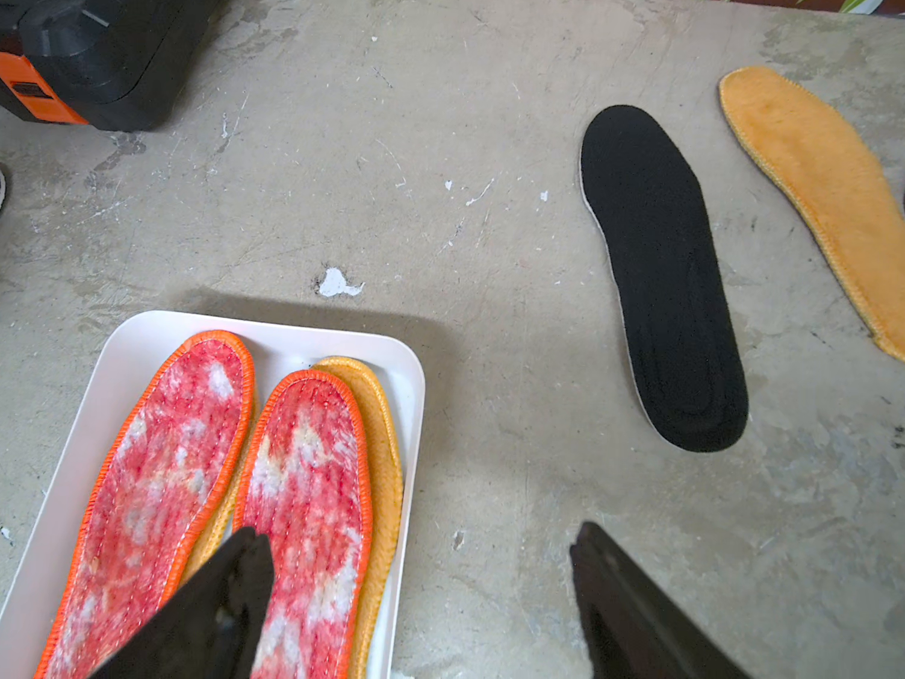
**Looking at the picture, what's the actual width of the black insole at column 639, row 183 (centimetres)? Just the number.**
6.8

**The black insole at column 639, row 183: how long (centimetres)? Just the number.**
24.0

**How far is the black insole at column 639, row 183 from me, looking through this camera (centimetres)? Just the number.**
29.1

